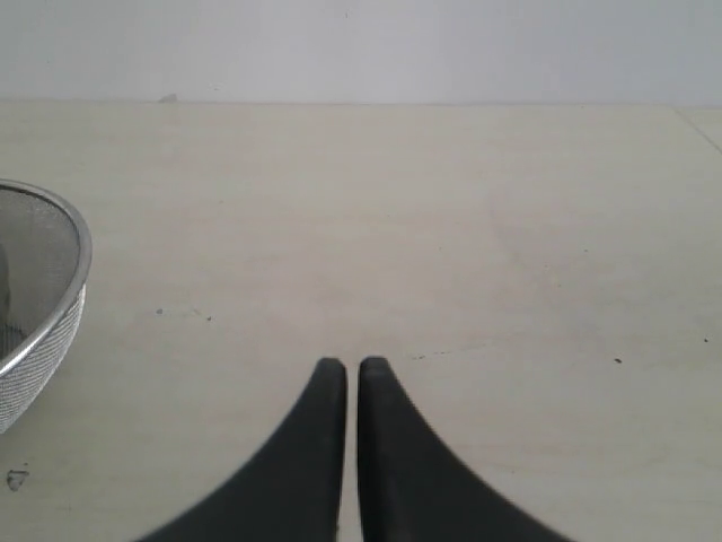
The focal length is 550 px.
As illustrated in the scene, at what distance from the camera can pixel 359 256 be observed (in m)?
0.42

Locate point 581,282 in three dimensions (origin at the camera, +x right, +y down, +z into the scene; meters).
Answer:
(0.156, 0.026, 0.392)

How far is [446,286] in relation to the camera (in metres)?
0.39

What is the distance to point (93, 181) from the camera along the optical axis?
51.1cm

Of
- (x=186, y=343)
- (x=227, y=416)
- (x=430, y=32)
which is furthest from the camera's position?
(x=430, y=32)

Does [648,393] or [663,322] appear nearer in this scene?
[648,393]

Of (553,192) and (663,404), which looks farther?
(553,192)

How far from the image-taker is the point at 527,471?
274 mm

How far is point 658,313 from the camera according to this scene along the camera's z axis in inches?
14.40

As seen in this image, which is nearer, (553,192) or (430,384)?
(430,384)

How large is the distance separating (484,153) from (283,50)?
25.2 centimetres

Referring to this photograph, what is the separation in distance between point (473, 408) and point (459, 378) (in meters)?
0.02

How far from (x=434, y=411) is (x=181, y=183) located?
0.33 meters

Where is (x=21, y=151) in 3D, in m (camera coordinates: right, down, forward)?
(-0.336, -0.093, 0.559)

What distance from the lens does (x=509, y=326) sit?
0.35m

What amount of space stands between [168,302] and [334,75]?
0.36m

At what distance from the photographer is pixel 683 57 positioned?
2.025 feet

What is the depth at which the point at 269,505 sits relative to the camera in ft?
0.21

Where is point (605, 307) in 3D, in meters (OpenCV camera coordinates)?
(0.163, 0.041, 0.370)

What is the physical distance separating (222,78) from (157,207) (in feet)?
0.76

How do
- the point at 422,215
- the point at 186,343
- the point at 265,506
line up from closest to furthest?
the point at 265,506
the point at 186,343
the point at 422,215

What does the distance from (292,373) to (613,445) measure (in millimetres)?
175

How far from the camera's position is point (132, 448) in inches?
11.22
